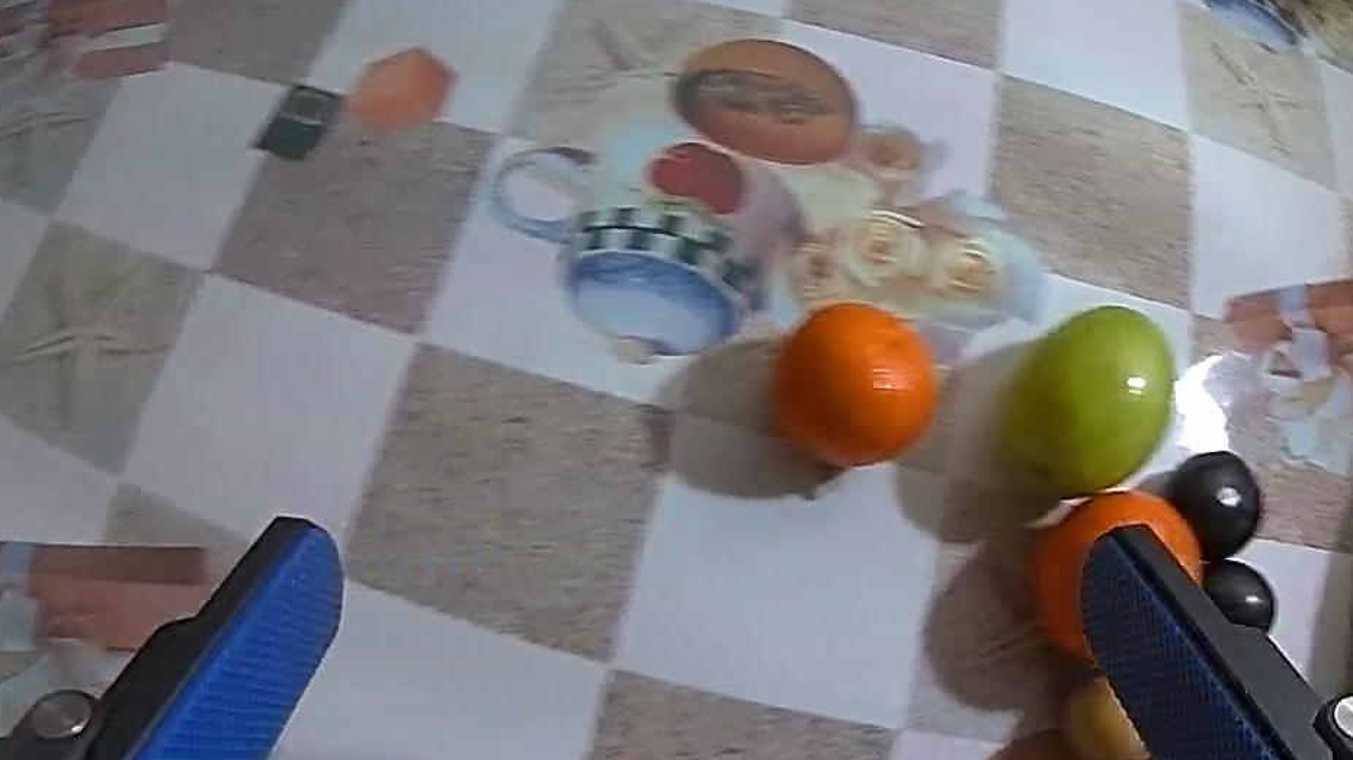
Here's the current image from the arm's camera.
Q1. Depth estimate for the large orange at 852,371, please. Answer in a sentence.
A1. The large orange at 852,371 has a depth from the camera of 0.185 m.

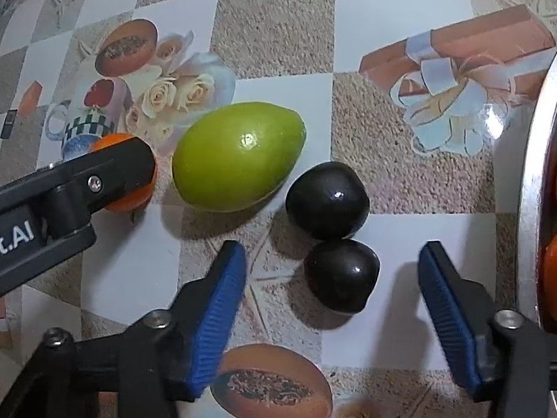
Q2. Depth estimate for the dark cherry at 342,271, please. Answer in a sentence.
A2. The dark cherry at 342,271 has a depth from the camera of 0.116 m.

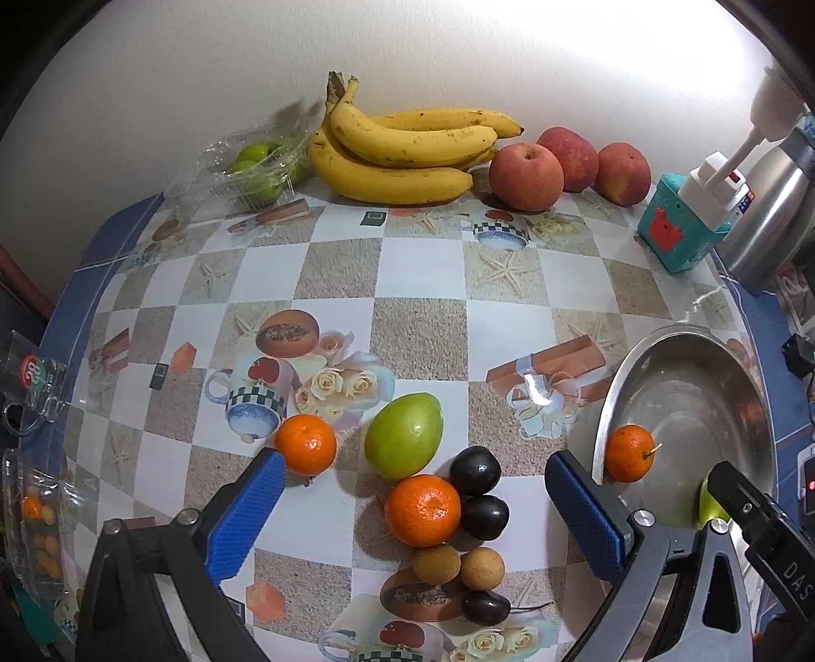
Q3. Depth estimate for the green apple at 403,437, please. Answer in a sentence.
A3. The green apple at 403,437 has a depth from the camera of 0.156 m.

